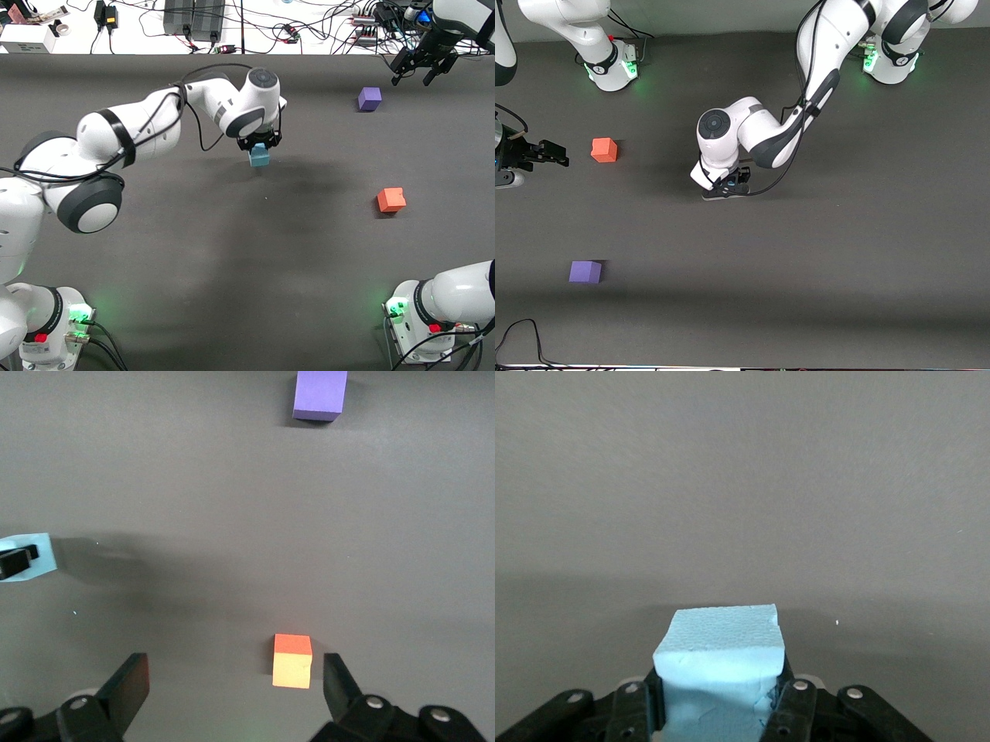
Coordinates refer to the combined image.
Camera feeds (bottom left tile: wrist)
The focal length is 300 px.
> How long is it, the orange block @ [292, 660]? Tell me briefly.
Approximately 84mm.
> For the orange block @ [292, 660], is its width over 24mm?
Yes
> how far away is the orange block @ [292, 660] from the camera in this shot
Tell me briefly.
Depth: 463mm.
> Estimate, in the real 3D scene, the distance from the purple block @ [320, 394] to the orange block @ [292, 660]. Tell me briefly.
About 376mm, straight-line.
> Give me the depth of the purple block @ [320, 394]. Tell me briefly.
373mm.
